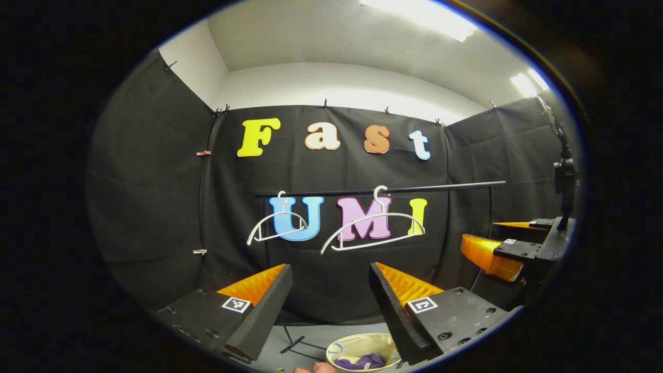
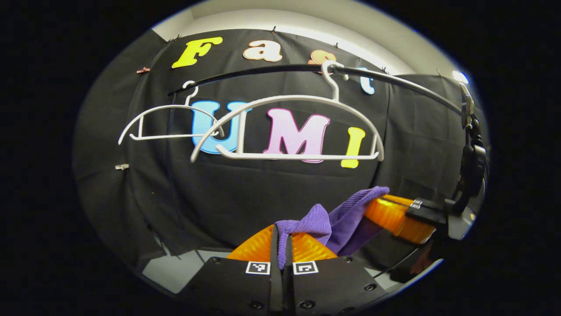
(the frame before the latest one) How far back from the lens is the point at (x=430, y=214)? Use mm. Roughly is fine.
The point at (x=430, y=214) sits about 1048 mm away.
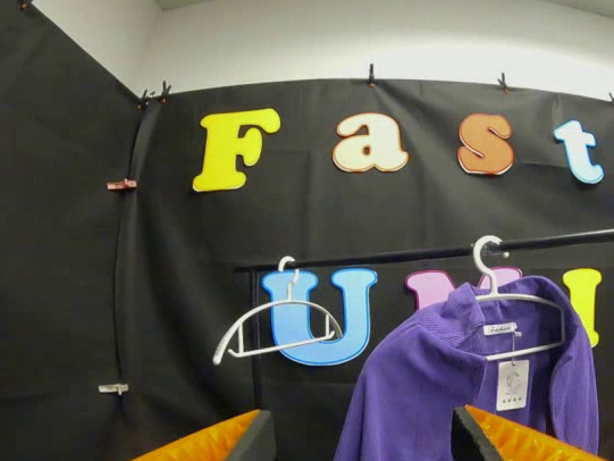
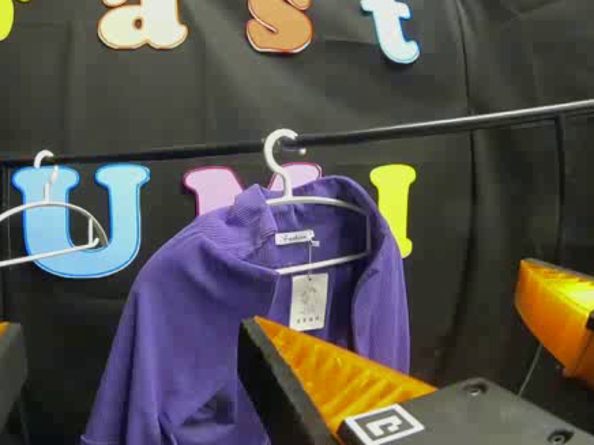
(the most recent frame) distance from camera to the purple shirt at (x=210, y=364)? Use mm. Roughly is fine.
The depth is 492 mm.
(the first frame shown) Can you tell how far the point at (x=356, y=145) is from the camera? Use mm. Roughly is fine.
1054 mm or so.
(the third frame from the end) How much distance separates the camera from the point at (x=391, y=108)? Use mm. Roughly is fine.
Maybe 809 mm.
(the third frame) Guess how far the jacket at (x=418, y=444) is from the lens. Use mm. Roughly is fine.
I'd say 385 mm.
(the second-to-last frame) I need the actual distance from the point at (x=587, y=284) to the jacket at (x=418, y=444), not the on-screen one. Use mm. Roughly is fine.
Somewhere around 917 mm.
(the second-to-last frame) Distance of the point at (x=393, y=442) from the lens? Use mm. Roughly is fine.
Close to 391 mm.
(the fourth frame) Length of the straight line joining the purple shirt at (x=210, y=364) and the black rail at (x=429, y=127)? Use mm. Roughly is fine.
Straight line: 405 mm.
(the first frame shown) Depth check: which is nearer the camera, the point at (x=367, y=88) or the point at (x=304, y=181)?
It looks like the point at (x=304, y=181) is nearer.
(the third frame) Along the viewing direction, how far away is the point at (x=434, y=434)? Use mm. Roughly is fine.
Close to 383 mm.
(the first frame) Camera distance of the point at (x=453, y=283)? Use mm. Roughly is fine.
Around 842 mm.
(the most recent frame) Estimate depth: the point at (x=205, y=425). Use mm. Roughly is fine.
Around 561 mm.
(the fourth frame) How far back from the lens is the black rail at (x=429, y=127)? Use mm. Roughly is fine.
The black rail at (x=429, y=127) sits about 514 mm away.
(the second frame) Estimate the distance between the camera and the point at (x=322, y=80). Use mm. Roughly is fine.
I'd say 709 mm.
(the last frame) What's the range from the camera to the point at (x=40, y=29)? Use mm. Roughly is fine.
It's about 850 mm away.
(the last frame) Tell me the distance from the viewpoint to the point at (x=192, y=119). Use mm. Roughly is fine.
It's about 1047 mm away.
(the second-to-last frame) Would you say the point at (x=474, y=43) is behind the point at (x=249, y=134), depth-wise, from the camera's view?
yes
